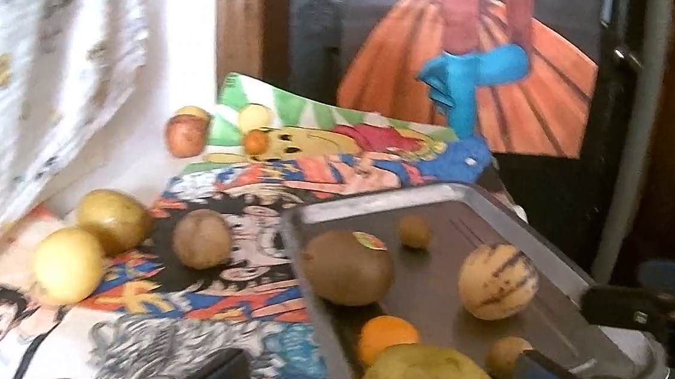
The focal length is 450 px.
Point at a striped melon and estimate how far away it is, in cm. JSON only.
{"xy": [498, 283], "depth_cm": 27.2}
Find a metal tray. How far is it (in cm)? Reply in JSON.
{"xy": [543, 248], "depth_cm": 35.4}
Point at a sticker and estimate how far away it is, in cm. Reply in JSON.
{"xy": [369, 241], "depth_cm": 28.7}
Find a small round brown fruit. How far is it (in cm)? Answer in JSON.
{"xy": [414, 231], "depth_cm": 36.8}
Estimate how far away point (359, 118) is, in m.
0.70
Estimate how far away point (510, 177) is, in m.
1.04
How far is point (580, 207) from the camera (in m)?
1.11
